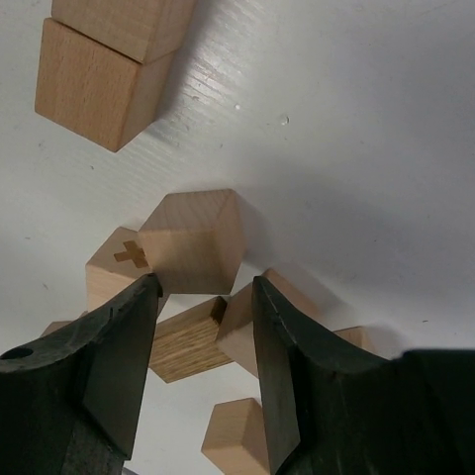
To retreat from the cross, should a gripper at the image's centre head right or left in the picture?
right
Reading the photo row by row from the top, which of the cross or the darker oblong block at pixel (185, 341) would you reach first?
the cross
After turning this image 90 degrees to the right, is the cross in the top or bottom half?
top
